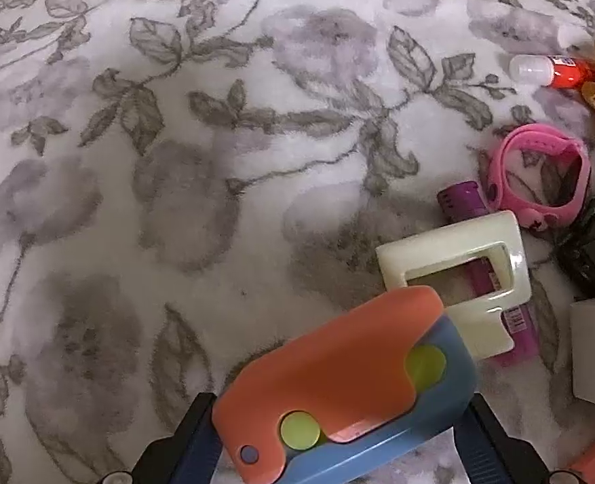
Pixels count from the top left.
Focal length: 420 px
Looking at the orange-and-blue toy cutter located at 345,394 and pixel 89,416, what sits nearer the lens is the orange-and-blue toy cutter located at 345,394.
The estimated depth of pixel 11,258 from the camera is 16 cm.
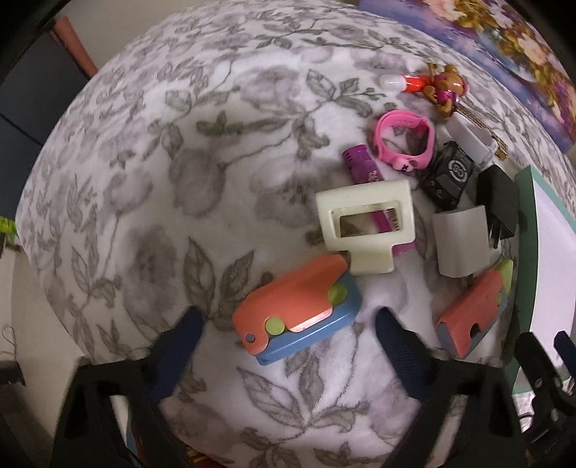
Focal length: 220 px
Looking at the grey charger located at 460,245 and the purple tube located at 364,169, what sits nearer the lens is the grey charger.
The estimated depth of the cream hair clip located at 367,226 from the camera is 14 cm.
